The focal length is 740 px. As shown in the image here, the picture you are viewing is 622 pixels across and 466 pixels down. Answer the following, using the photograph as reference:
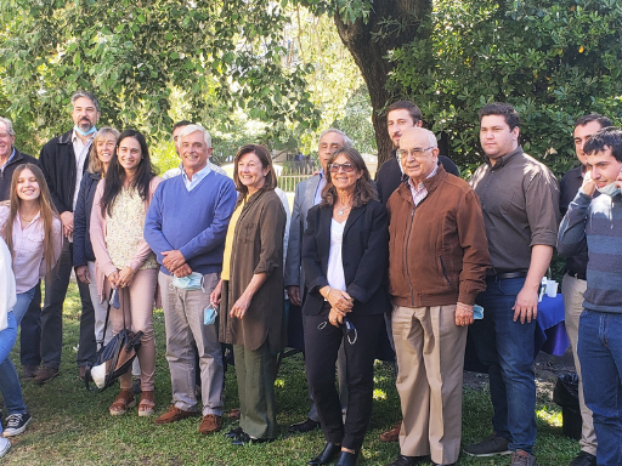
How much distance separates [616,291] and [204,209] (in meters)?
2.69

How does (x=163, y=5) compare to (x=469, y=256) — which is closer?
(x=469, y=256)

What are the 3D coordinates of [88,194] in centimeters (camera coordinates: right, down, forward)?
(-173, -30, 567)

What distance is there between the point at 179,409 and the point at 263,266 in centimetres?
139

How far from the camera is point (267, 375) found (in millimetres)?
4863

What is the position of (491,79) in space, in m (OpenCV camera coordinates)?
(1.55, -1.33, 6.47)

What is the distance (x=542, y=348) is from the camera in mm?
4834

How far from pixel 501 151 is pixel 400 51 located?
2.83 meters

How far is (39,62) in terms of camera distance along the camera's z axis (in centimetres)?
695

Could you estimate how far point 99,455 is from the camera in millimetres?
4680

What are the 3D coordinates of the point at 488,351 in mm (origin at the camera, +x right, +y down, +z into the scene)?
(1075, 717, 4531)

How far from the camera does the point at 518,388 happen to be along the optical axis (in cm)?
432

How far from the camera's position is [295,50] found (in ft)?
34.2

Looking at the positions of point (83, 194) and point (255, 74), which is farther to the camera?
point (255, 74)

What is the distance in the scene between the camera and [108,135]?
5672 millimetres

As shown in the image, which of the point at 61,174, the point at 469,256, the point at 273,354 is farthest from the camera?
the point at 61,174

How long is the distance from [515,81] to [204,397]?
377cm

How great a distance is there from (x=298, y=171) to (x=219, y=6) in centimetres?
2042

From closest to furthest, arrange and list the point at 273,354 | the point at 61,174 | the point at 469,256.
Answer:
the point at 469,256
the point at 273,354
the point at 61,174

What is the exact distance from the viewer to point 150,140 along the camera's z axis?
7673 mm

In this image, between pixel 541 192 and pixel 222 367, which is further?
pixel 222 367

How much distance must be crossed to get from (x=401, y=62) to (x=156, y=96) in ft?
7.70

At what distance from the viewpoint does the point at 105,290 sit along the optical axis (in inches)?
215
